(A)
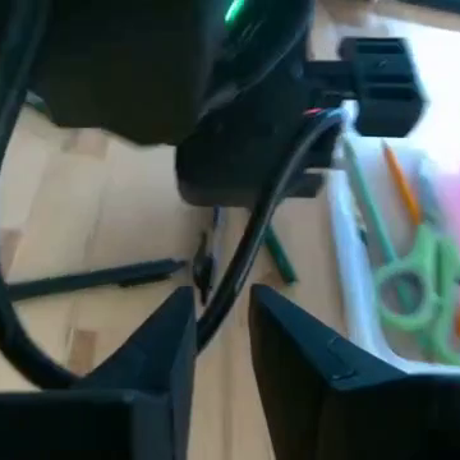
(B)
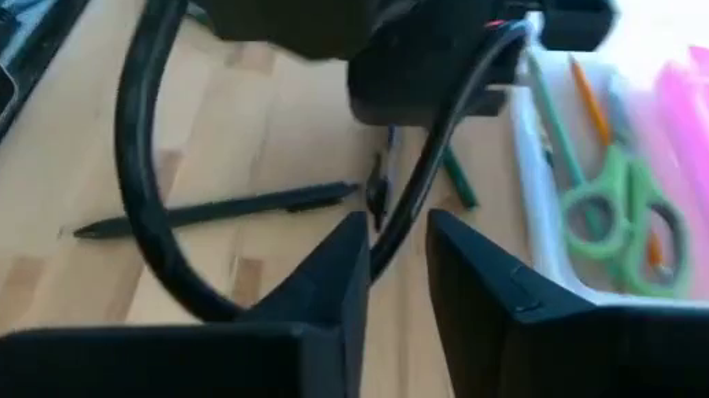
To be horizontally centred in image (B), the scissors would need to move left.
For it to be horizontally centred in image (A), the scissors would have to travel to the left.
